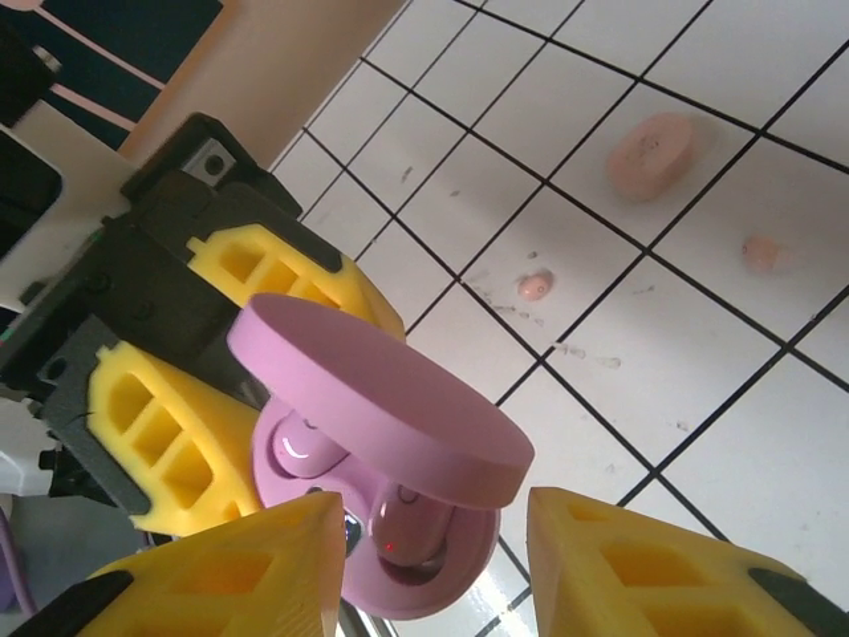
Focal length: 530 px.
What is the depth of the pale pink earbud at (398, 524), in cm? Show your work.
Real size ≈ 1.4 cm
Edge pixels: (372, 514), (443, 543)
Apparent size = √((443 − 372)² + (543 − 514)²) = 77 px
Distance = focal length × real size ÷ apparent size = 530 × 1.4 ÷ 77 = 9.6 cm
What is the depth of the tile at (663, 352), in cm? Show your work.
Real size ≈ 9.4 cm
Edge pixels: (602, 415), (712, 303)
Apparent size = √((712 − 602)² + (415 − 303)²) = 157 px
Distance = focal length × real size ÷ apparent size = 530 × 9.4 ÷ 157 = 31.7 cm
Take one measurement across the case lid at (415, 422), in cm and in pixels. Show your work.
Real size ≈ 5.3 cm
Edge pixels: (243, 311), (518, 489)
Apparent size = √((518 − 243)² + (489 − 311)²) = 328 px
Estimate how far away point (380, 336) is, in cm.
10.0
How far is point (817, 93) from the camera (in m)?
0.318
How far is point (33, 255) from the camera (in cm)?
13.5
